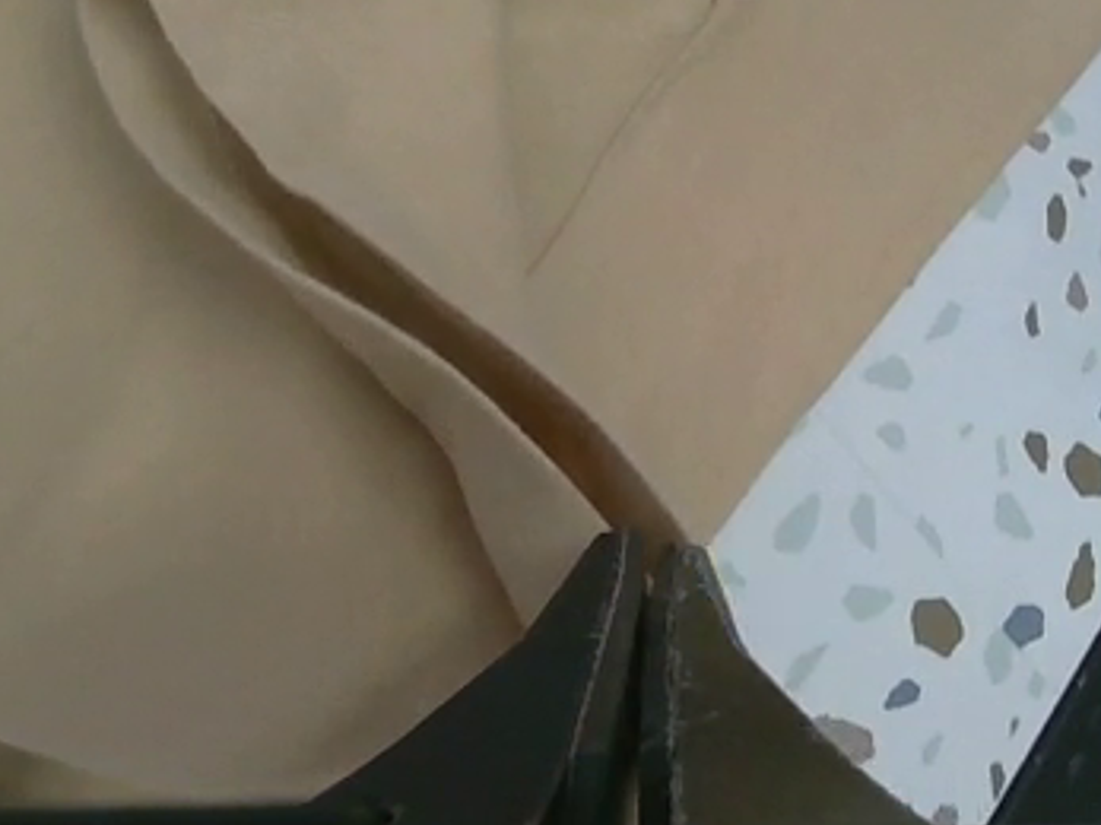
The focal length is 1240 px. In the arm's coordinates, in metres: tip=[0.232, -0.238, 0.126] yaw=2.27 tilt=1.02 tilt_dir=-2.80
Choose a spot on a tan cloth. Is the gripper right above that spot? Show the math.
Tan cloth: pixel (341, 74)
Going straight down, the gripper lands at: (398, 522)
Gap right in the picture ≈ -0.018 m
Gap up in the picture ≈ 0.082 m
Picture right, in the arm's axes = (cos(yaw), sin(yaw)) = (cos(2.27), sin(2.27)) = (-0.644, 0.765)
Picture up, in the arm's axes = (-sin(yaw), cos(yaw)) = (-0.765, -0.644)
Move = gap right * picture right + gap up * picture up = -0.018 * (-0.644, 0.765) + 0.082 * (-0.765, -0.644) = (-0.051, -0.067) m
Goal = tip + move = (0.232, -0.238) + (-0.051, -0.067) = (0.181, -0.305) m
Distance to move = sqrt((-0.051)^2 + (-0.067)^2) = 0.084 m
Lined up (within 0.02 m)? 0.084 >= 0.02, so no
